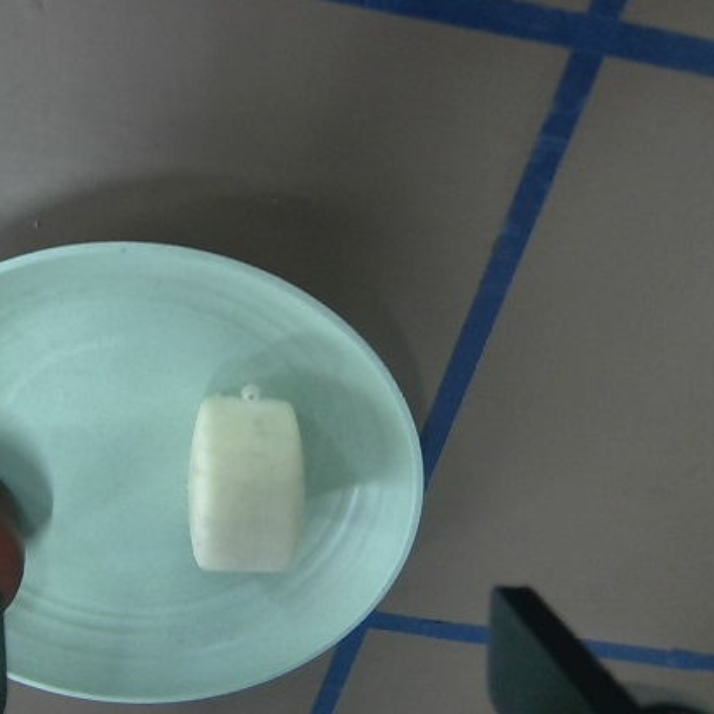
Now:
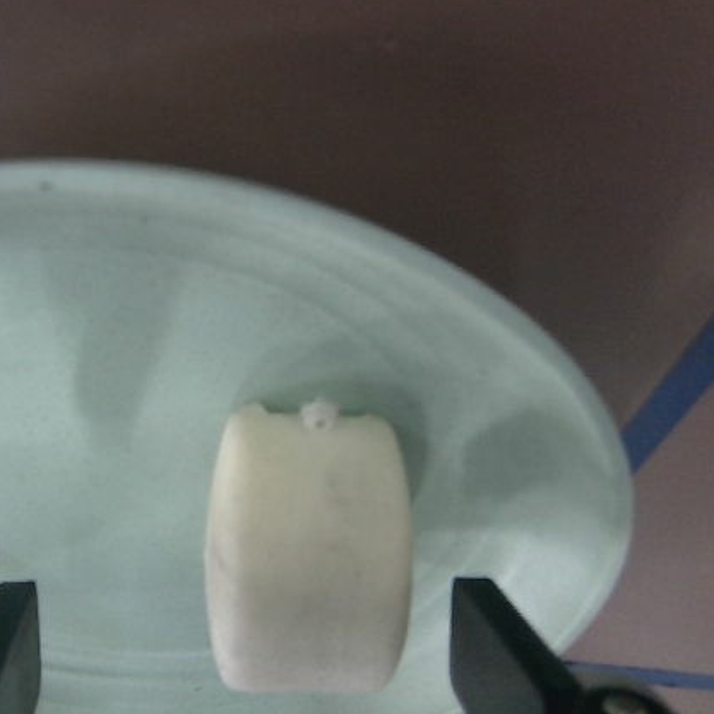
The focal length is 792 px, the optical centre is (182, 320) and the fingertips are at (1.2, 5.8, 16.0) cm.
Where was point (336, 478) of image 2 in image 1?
[259, 421]
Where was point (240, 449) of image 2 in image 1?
[208, 410]
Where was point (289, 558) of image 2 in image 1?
[235, 461]
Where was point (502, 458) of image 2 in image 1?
[351, 427]
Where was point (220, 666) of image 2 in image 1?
[196, 545]
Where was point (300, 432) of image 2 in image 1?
[240, 401]
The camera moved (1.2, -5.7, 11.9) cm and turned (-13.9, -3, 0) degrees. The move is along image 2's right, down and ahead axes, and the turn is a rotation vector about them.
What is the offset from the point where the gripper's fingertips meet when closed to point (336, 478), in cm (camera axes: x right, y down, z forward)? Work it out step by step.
In image 1: (259, 421)
Lens distortion: small
Without the rotation = (259, 421) rotated by (13.9, 3, 0) degrees = (301, 228)
Shift in y = 228 - 478 = -250 px
Pixels from centre = 228 - 320 = -92 px
Depth = (focal length · move down - pixels from centre · move ahead) / shift = (792 · (-5.7) - (-92) · 11.9) / (-250) = (-4514.4 - (-1094.8)) / (-250) = -3419.6 / (-250) = 13.7 cm
Right of the camera = (x - centre x) · depth / focal length = (336 - 182) · 13.7 / 792 = 2.7 cm
Down from the camera = (y - centre y) · depth / focal length = (478 - 320) · 13.7 / 792 = 2.7 cm
Offset = (right, down, depth) - fingertips = (2.7, 2.7, 13.7) - (1.2, 5.8, 16.0) = (1.5, -3.1, -2.3) cm
Between the fingers? no
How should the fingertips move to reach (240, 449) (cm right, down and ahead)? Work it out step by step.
In image 1: (208, 410)
Lens distortion: small
Without the rotation = (208, 410) rotated by (13.9, 3, 0) degrees = (250, 217)
Shift in y = 217 - 449 = -232 px
Pixels from centre = 217 - 320 = -103 px
Depth = (focal length · move down - pixels from centre · move ahead) / shift = (792 · (-5.7) - (-103) · 11.9) / (-232) = (-4514.4 - (-1225.7)) / (-232) = -3288.7 / (-232) = 14.2 cm
Right of the camera = (x - centre x) · depth / focal length = (240 - 182) · 14.2 / 792 = 1.0 cm
Down from the camera = (y - centre y) · depth / focal length = (449 - 320) · 14.2 / 792 = 2.3 cm
Offset = (right, down, depth) - fingertips = (1.0, 2.3, 14.2) - (1.2, 5.8, 16.0) = (-0.2, -3.5, -1.8) cm
Between the fingers? no
